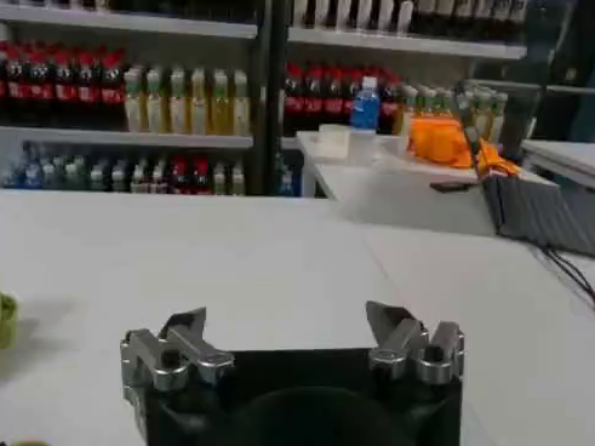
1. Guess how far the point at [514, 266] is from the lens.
59.9cm
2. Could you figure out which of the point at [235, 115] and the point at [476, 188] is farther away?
the point at [235, 115]
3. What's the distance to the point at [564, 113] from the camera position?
254.7cm
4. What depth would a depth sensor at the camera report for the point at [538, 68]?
148.5cm
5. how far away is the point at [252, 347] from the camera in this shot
39.2cm
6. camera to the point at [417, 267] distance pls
57.2cm
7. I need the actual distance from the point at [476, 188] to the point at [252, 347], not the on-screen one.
73.6cm
